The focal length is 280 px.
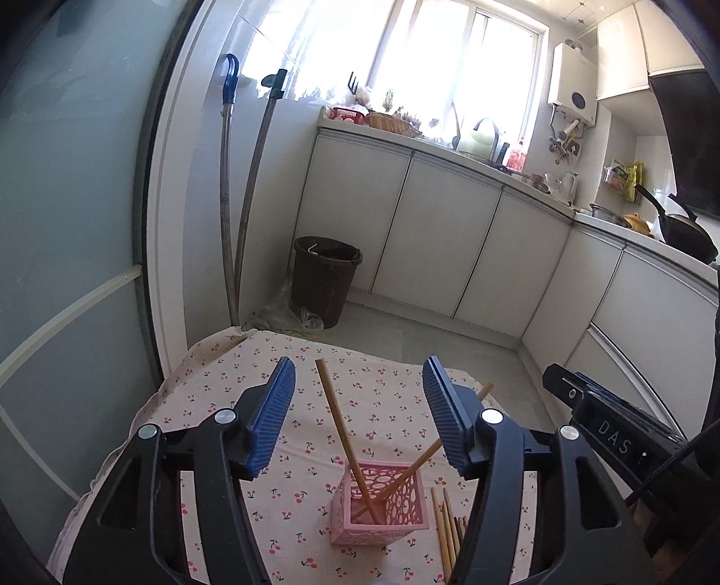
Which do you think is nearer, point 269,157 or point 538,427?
point 269,157

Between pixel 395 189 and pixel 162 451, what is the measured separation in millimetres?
1121

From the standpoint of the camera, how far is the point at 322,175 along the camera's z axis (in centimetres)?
107.4

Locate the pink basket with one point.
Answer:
(381, 508)

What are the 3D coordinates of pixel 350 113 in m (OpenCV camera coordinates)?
(-0.040, -0.792, 1.032)

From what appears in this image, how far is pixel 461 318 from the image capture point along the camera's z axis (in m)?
1.245

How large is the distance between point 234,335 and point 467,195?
0.982 m

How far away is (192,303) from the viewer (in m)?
0.565

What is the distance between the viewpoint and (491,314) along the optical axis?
1.212m

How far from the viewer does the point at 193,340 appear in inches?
23.55

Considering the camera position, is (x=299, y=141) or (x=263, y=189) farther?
(x=299, y=141)

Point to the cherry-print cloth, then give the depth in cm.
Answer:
(373, 392), 45.6 cm

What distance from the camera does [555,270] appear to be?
106.5 cm

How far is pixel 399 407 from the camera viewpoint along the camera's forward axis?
1.433 feet

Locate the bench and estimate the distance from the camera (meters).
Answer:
[216,382], 0.382 meters

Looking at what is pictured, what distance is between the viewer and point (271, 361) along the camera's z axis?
46.5cm

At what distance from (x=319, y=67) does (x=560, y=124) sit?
1497 millimetres

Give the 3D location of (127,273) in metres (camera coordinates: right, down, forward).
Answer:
(-0.280, -0.024, 0.247)

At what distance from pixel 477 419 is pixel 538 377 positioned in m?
1.249

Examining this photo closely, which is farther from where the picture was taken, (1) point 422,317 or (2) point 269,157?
(1) point 422,317
